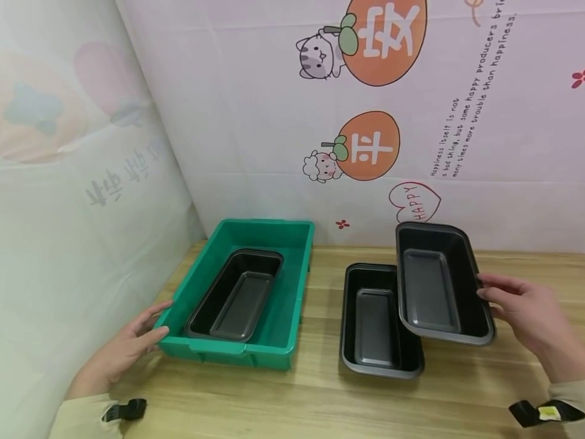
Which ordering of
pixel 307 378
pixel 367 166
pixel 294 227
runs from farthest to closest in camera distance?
pixel 294 227 > pixel 367 166 > pixel 307 378

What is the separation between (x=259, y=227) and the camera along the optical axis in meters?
0.730

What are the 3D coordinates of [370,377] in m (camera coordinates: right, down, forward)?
(0.131, 0.296, 0.486)

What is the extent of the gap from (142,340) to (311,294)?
33.3 cm

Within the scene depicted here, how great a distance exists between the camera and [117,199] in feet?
1.687

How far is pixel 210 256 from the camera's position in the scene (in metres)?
0.678

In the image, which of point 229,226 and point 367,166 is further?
point 229,226

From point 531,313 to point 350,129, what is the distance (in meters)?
0.427

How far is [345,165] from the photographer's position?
614mm

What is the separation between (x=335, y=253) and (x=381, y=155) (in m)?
0.305

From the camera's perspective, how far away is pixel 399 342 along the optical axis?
528 mm

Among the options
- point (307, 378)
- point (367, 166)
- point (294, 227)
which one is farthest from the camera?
point (294, 227)

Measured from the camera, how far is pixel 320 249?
78.6 cm

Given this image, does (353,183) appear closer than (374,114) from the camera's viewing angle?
No

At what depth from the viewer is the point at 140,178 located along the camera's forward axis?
1.849 feet

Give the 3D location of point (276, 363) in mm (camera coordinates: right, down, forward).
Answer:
(-27, 267, 482)

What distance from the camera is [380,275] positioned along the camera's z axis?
0.653m

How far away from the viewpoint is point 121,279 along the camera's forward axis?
0.573 meters

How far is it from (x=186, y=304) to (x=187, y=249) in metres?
0.239

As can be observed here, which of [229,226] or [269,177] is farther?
[229,226]

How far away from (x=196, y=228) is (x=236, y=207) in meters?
0.159

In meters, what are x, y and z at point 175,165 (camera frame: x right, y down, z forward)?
(-0.273, -0.141, 0.684)

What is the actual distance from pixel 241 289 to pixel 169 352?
0.198 meters
